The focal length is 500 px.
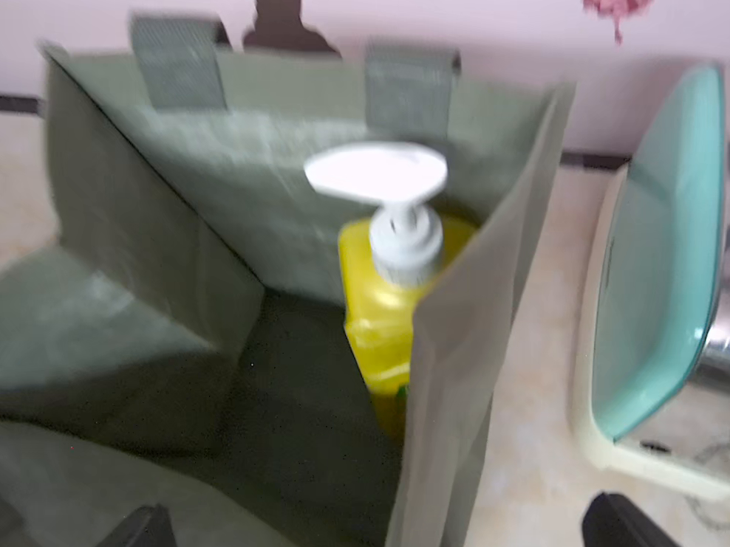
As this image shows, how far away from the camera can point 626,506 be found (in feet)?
0.281

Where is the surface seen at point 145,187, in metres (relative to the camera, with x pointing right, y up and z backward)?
(-0.130, 0.049, -0.298)

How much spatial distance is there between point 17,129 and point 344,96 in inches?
23.70

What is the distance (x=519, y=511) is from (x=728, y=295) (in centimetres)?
22.4

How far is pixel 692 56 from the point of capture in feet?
1.501

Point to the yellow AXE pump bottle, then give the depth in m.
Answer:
(384, 320), 0.250 m

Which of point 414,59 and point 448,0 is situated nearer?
point 414,59

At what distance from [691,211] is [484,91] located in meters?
0.167

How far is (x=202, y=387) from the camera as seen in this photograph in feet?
1.230

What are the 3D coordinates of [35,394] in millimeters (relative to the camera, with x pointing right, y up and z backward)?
(-169, -57, -265)

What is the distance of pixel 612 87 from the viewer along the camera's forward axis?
0.500 meters

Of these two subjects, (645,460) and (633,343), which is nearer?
(633,343)

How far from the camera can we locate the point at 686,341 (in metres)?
0.266

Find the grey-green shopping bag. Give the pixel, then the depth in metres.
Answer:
[151,311], 0.283 metres

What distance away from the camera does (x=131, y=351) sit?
298 millimetres

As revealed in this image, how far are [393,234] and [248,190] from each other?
0.120m

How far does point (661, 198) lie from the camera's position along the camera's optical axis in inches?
12.93

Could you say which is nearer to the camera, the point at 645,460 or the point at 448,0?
the point at 645,460

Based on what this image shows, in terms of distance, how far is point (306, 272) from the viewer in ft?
1.351
